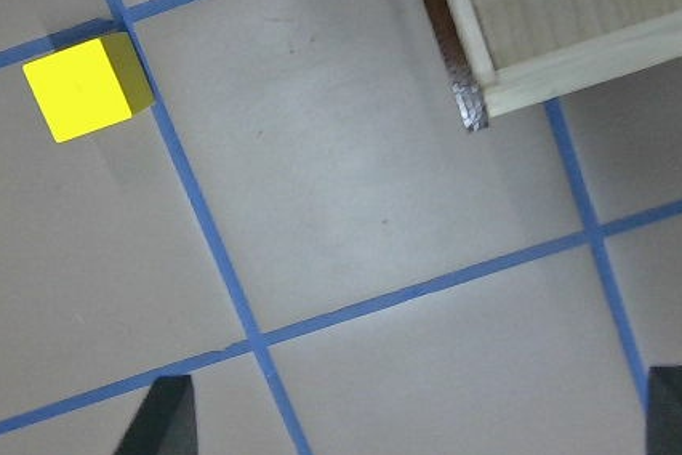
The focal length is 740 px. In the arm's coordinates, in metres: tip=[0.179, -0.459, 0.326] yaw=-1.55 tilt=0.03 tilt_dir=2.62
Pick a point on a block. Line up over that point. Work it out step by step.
Block: pixel (88, 87)
Spot straight below the gripper: (388, 139)
Error right in the image ≈ -0.173 m
Error up in the image ≈ 0.043 m
Image right, in the arm's axes = (cos(yaw), sin(yaw)) = (cos(-1.55), sin(-1.55)) = (0.021, -1.000)
Image up, in the arm's axes = (-sin(yaw), cos(yaw)) = (1.000, 0.021)
Move = error right × image right + error up × image up = -0.173 × (0.021, -1.000) + 0.043 × (1.000, 0.021) = (0.039, 0.174) m
New position = tip + move = (0.179, -0.459) + (0.039, 0.174) = (0.218, -0.285) m
Length of the move = √(0.039² + 0.174²) = 0.178 m
Lined up before the move (within 0.02 m)? 0.178 ≥ 0.02, so no
